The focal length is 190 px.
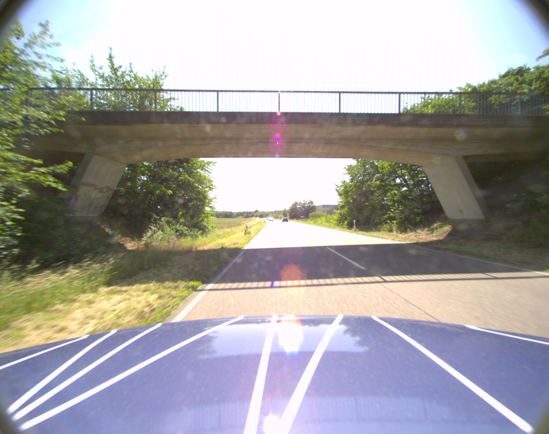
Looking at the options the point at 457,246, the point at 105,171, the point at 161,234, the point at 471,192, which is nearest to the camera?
the point at 457,246

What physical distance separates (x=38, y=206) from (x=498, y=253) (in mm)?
15164

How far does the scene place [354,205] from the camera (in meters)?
24.5

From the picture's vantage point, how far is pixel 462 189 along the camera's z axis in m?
9.89

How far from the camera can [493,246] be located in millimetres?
7890

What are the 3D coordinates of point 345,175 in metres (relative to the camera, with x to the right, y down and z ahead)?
(8.62, -5.35, 23.87)

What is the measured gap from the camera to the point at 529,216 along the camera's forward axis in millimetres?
7765

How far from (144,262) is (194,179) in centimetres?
1195

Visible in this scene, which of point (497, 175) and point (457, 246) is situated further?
point (497, 175)

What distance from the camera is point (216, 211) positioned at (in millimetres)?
21614

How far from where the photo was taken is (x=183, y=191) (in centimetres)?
1528

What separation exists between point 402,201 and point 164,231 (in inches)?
671

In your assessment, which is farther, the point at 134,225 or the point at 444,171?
the point at 134,225

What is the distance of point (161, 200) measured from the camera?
48.4 feet

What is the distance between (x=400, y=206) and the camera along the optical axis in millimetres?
14926

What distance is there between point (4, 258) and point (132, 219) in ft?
28.0

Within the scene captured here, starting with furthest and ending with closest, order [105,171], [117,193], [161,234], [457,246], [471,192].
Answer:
[117,193]
[161,234]
[105,171]
[471,192]
[457,246]

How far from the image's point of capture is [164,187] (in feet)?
53.4

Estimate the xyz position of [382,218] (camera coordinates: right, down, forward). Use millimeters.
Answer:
(9130, -76, 16474)

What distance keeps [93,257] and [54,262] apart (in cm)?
173

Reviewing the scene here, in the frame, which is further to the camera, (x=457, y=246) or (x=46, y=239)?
(x=457, y=246)

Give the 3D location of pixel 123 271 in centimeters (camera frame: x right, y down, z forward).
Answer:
(-403, 139, 512)

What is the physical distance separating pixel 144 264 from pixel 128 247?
5.64 m
